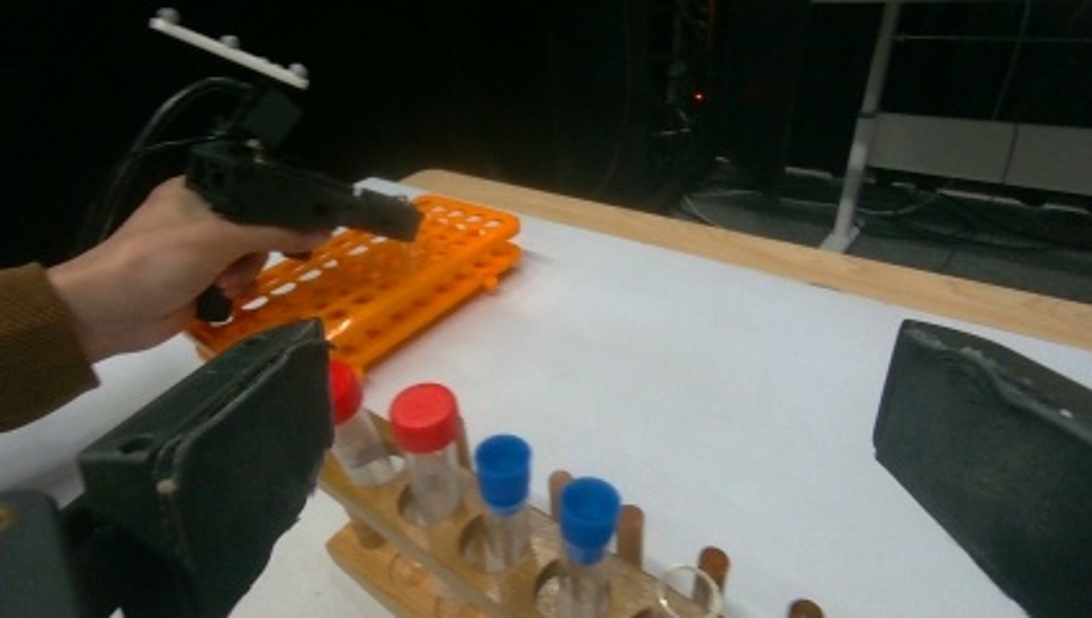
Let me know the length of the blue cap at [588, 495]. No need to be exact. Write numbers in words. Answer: two centimetres
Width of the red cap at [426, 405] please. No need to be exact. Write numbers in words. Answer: two centimetres
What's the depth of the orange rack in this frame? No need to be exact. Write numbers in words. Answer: forty centimetres
